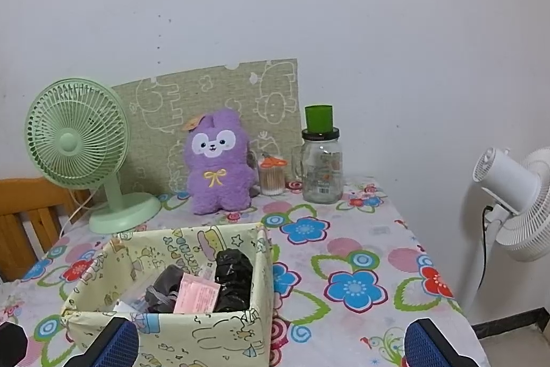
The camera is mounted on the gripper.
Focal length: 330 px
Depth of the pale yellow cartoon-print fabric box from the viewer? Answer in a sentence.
From the viewpoint of this photo, the pale yellow cartoon-print fabric box is 10.6 inches away.
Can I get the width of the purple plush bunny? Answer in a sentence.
The span of the purple plush bunny from edge to edge is 4.9 inches.
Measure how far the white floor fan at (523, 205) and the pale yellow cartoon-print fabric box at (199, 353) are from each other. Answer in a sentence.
Going straight from the white floor fan to the pale yellow cartoon-print fabric box covers 28.5 inches.
